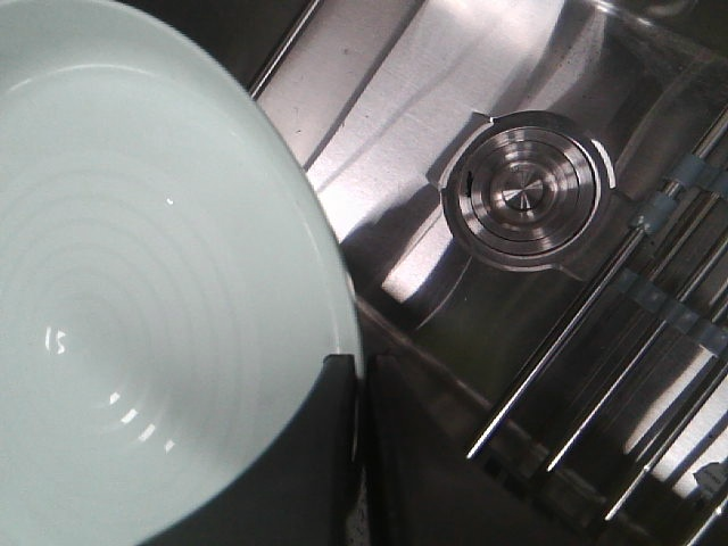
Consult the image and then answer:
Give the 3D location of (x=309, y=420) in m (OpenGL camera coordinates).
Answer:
(-0.008, -0.026, -0.088)

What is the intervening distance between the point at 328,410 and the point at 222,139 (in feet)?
0.254

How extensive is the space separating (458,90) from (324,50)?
0.436ft

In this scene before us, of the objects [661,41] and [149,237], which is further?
[661,41]

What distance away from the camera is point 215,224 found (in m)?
0.140

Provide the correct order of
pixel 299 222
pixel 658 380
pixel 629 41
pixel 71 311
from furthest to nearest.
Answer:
1. pixel 629 41
2. pixel 658 380
3. pixel 71 311
4. pixel 299 222

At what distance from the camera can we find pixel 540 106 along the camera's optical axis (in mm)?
460

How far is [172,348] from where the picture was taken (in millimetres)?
144

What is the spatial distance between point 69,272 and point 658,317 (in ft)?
1.239

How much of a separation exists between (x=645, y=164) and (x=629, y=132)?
2.8 centimetres

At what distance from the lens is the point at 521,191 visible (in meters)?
0.459

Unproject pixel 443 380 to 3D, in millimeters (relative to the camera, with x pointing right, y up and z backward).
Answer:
(63, -104, -457)

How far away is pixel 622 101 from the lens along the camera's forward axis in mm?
438

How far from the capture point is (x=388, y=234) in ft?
1.591

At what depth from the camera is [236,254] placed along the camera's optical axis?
0.138 metres

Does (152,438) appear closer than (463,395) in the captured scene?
Yes

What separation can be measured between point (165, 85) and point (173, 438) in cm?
8.9

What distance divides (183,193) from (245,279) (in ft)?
0.089

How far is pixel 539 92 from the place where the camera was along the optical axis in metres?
0.462

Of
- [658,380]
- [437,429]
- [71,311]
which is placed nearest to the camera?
[437,429]

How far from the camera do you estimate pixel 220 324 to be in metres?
0.140

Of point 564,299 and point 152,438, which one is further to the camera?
point 564,299

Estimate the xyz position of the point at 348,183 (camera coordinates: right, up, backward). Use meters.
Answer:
(-0.014, 0.061, -0.504)
